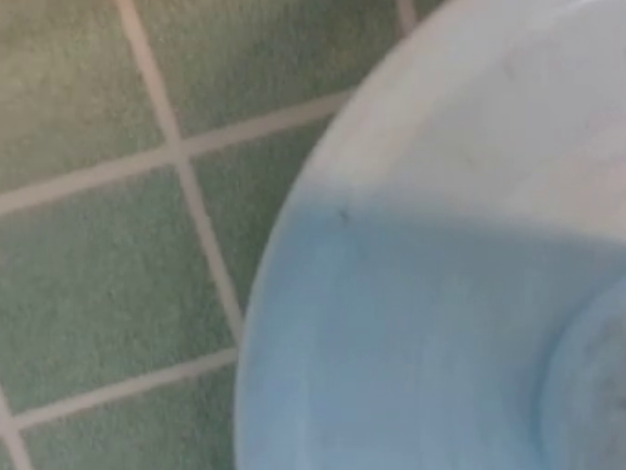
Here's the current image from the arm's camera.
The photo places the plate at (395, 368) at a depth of 9.0 inches.
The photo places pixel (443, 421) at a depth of 9.1 inches.
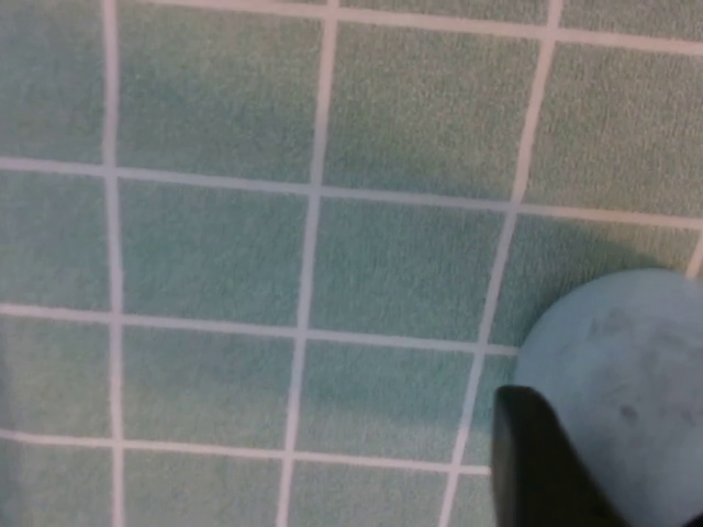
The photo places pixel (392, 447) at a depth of 9.3 inches.
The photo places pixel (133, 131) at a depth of 7.8 inches.
